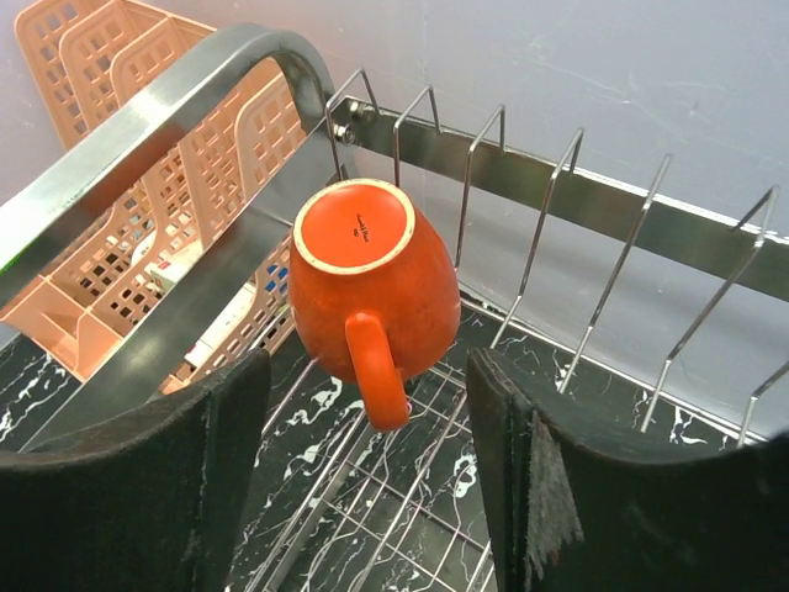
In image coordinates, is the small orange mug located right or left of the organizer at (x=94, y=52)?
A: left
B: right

B

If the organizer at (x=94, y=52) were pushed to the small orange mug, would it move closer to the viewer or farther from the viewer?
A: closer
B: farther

A

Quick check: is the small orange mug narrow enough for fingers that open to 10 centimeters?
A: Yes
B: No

A

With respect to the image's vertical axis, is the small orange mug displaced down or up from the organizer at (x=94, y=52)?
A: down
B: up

A

